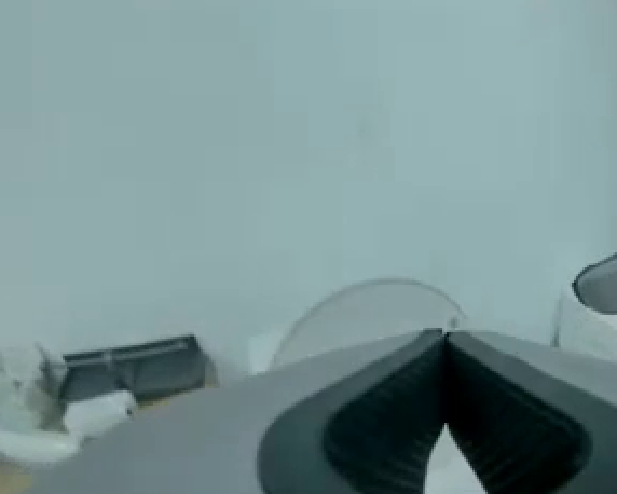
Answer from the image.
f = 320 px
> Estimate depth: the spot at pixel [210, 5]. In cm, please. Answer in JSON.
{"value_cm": 58.1}
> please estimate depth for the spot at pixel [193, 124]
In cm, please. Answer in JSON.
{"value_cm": 62.6}
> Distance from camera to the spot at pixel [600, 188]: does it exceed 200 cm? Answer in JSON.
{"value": false}
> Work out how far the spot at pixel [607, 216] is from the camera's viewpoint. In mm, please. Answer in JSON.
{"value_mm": 786}
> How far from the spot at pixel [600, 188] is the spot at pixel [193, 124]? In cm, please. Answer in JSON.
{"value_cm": 118.0}
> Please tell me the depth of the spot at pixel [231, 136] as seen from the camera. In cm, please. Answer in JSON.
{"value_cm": 64.0}
